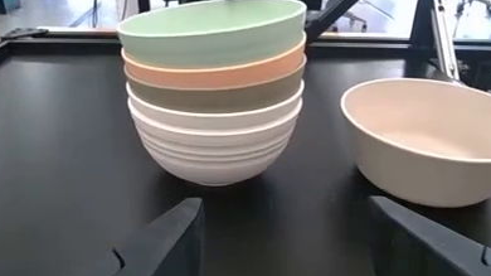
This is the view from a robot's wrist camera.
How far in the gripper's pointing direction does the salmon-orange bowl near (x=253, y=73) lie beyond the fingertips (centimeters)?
Approx. 19.9 cm.
